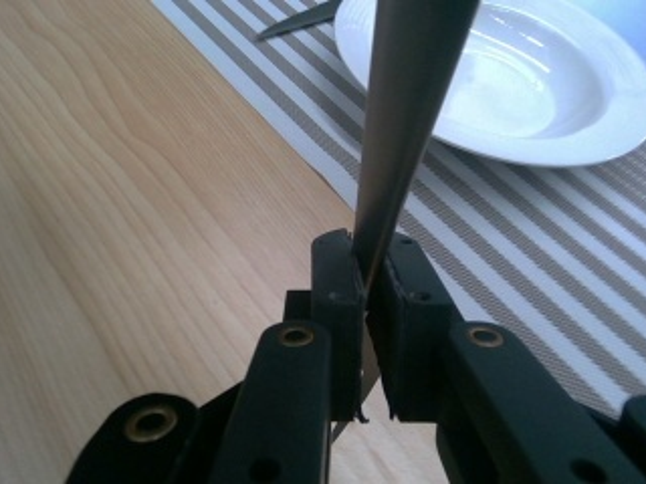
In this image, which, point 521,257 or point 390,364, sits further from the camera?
point 521,257

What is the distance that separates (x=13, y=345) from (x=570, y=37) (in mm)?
389

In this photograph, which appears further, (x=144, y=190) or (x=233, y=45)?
(x=233, y=45)

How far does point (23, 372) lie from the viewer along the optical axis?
180 mm

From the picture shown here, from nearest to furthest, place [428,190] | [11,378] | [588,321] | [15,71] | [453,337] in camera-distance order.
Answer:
[453,337]
[11,378]
[588,321]
[428,190]
[15,71]

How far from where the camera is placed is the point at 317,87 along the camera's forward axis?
0.301 metres

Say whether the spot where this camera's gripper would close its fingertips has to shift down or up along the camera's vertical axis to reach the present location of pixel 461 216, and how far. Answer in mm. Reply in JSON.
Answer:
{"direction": "up", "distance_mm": 23}

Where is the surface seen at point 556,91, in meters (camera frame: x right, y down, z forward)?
(0.164, -0.106, 0.307)

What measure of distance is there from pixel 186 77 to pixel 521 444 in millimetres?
302

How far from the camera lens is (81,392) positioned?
17.8 cm

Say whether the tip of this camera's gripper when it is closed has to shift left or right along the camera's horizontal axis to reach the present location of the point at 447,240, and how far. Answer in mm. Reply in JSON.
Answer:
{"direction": "right", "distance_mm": 59}

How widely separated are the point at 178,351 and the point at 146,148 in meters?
0.128

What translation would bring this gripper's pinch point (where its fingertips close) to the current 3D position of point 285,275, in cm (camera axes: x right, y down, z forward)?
(-2.7, 0.8, 10.4)

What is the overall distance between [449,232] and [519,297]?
0.161ft

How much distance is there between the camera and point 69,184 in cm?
23.5

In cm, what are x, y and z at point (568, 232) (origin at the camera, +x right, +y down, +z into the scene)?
(14.1, -0.5, 25.1)

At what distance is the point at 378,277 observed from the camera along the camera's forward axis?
0.090 m

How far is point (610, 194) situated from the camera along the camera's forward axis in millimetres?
272

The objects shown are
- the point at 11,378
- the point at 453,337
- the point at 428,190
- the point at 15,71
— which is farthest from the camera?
the point at 15,71

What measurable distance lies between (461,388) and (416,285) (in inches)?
0.82

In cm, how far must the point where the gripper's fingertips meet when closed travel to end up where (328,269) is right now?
2.6

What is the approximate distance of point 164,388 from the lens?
7.15 inches

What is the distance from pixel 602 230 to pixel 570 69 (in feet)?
0.421

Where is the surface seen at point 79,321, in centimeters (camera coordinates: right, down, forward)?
(-10.8, 3.6, 19.4)

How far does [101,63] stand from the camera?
0.963ft

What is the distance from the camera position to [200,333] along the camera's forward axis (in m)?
0.196
